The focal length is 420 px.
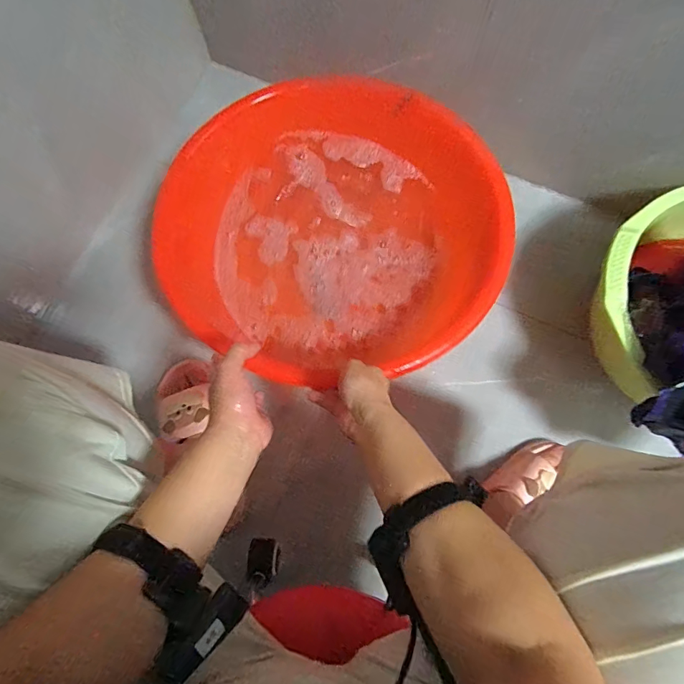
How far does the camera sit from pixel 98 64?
0.626m

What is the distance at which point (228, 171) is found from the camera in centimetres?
70.7

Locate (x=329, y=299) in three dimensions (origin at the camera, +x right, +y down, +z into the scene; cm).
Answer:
(-2.1, -7.2, 71.5)

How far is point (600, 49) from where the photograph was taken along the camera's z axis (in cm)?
62.4

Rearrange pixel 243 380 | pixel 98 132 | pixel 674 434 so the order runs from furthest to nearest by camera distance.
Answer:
pixel 98 132
pixel 674 434
pixel 243 380

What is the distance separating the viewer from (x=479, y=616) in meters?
0.268

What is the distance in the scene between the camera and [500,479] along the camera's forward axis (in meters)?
0.643

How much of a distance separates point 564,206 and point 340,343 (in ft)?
1.481

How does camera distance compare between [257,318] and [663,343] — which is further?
[257,318]

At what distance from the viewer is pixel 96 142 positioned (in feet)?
2.198

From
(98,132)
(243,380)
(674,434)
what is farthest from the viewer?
(98,132)

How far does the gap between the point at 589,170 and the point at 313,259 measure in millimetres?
481

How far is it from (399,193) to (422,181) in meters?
0.045

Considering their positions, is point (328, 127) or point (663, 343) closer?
point (663, 343)

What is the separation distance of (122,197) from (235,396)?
0.556 meters

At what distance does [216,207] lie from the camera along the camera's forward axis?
28.26 inches

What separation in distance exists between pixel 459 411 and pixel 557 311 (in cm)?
23.7

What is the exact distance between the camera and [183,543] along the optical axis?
1.081ft

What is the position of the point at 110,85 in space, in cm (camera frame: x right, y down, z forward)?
(-35.9, -39.6, 65.7)

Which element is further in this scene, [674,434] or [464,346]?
[464,346]

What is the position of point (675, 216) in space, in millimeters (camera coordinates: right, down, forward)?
(556, -210, 709)

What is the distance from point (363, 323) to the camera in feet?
2.322

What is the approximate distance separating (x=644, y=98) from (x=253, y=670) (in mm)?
853
